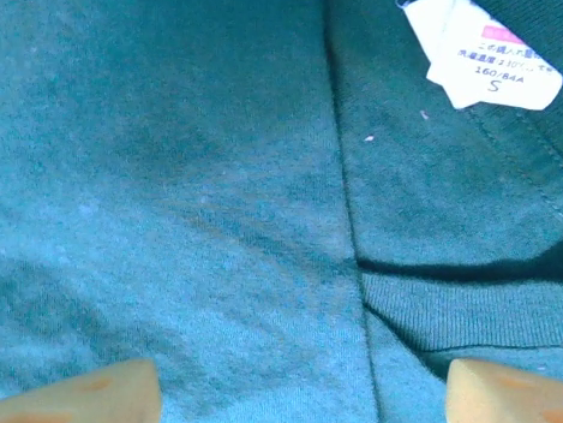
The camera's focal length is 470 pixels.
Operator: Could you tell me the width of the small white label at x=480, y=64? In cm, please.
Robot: It measures about 1.7 centimeters.
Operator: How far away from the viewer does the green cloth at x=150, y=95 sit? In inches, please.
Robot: About 4.7 inches from the camera.
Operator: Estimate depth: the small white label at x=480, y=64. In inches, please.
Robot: Somewhere near 3.7 inches.
